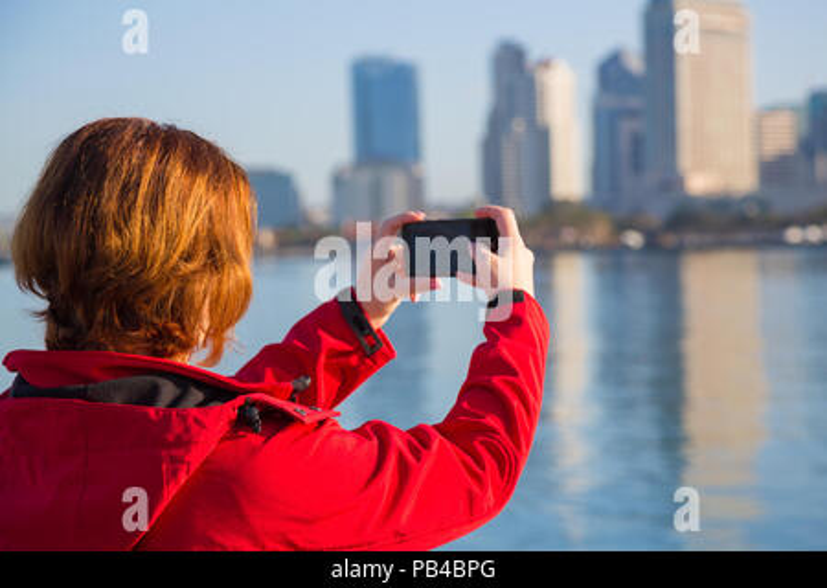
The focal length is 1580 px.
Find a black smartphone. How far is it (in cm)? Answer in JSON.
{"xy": [445, 245], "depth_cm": 195.1}
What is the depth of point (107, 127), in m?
1.806
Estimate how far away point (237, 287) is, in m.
1.827
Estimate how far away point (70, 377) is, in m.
1.751
